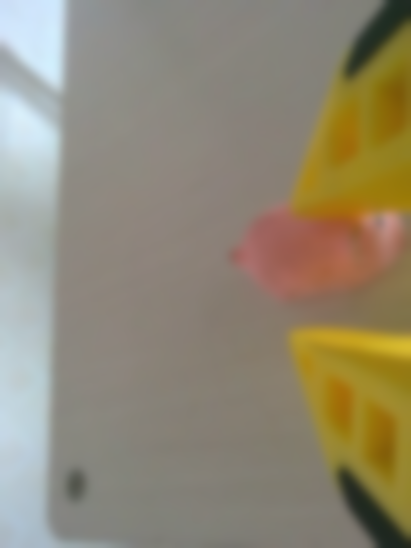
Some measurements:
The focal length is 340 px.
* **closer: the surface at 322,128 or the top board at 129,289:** surface at 322,128
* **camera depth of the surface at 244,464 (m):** 0.108
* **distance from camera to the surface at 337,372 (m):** 0.066
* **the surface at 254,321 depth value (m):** 0.121
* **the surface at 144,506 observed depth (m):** 0.123
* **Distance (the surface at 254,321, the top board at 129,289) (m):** 0.067
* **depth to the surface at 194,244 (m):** 0.146
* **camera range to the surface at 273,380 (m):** 0.111
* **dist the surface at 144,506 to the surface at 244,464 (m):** 0.045
